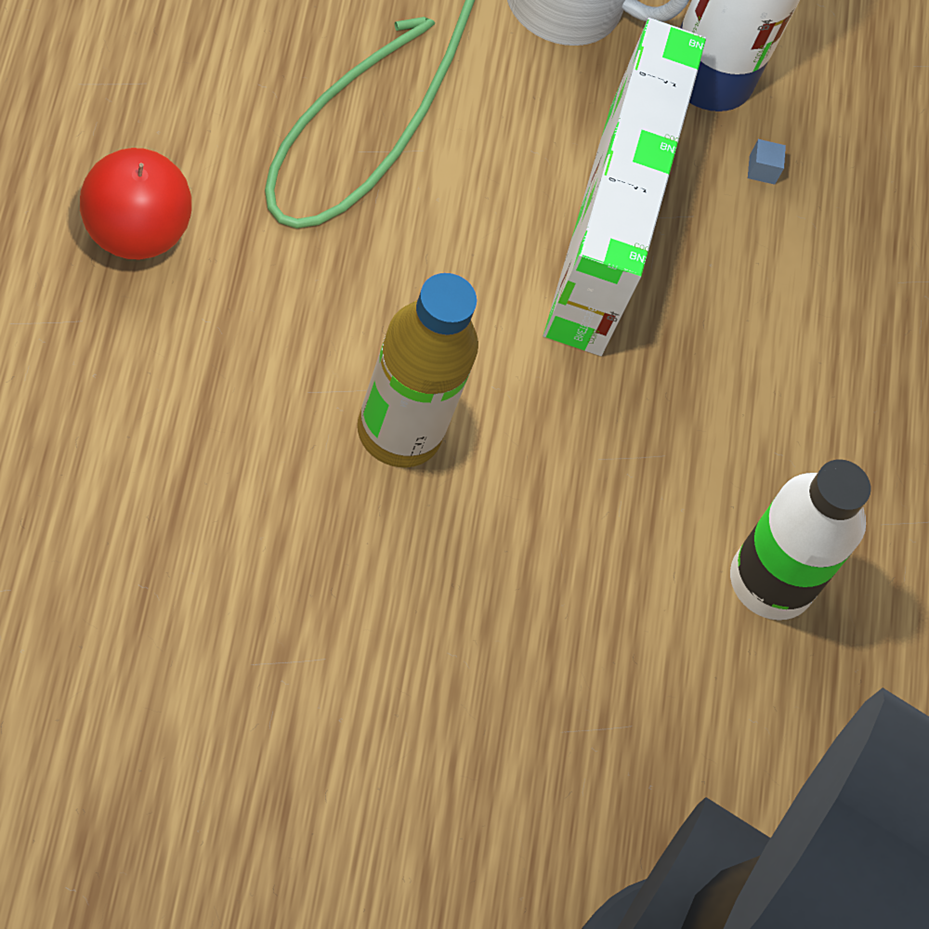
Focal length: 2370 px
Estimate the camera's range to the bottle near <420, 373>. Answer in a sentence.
The distance between the lens and the bottle near <420, 373> is 1.26m.
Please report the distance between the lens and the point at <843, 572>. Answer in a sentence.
The estimated depth of the point at <843, 572> from the camera is 1.38m.
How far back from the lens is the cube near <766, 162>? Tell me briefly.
The depth of the cube near <766, 162> is 1.48m.
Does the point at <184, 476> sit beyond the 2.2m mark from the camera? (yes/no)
No
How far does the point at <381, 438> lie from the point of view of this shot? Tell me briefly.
The point at <381, 438> sits 1.33m from the camera.
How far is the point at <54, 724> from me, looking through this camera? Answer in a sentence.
From the look of it, the point at <54, 724> is 1.24m from the camera.
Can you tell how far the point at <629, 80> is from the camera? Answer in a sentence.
Seen from the camera, the point at <629, 80> lies at a depth of 1.40m.
